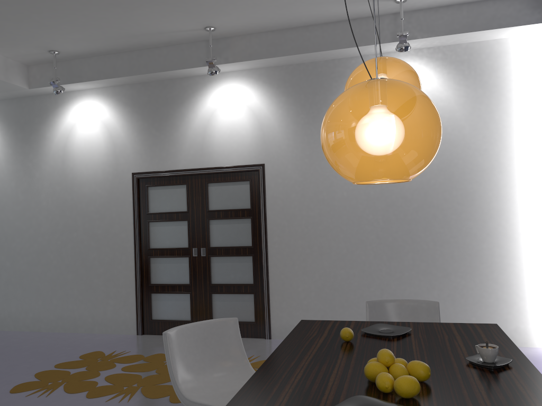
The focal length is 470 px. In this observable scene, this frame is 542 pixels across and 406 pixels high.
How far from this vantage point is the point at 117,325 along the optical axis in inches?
237

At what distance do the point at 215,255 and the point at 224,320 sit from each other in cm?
277

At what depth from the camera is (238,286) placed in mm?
5618

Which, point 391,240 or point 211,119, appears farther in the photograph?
point 211,119

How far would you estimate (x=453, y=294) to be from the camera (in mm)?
4976

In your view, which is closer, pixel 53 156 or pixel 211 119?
pixel 211 119

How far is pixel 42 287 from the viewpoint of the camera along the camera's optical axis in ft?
20.7

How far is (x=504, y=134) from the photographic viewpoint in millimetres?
4874

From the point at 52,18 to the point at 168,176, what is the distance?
211 cm

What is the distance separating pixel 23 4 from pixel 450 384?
471cm

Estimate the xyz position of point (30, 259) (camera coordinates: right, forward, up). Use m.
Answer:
(-3.27, 6.38, -0.77)

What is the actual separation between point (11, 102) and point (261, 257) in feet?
13.6

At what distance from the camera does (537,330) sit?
4763 mm

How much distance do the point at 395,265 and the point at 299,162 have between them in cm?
157

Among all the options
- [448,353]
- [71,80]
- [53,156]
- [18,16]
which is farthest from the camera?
[53,156]

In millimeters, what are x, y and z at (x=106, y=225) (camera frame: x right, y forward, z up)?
(-2136, 6082, -298)

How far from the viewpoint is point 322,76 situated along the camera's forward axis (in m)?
5.38

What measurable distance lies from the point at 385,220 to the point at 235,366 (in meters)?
2.86

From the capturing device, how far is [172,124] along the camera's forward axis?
19.2 ft

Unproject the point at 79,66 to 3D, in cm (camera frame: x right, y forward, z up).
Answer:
(-239, 588, 171)

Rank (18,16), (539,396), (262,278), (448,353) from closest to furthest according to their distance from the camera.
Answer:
(539,396)
(448,353)
(18,16)
(262,278)

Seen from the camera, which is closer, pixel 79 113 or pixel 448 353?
pixel 448 353

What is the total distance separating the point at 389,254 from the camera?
5151 mm
